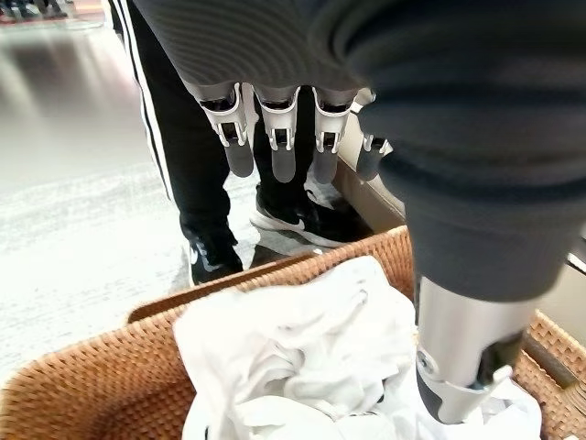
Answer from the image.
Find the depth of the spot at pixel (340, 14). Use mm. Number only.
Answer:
53
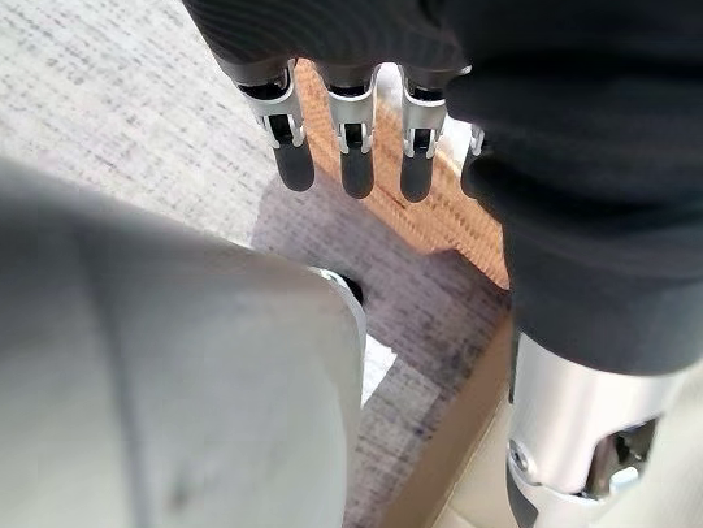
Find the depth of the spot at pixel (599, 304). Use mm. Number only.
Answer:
68
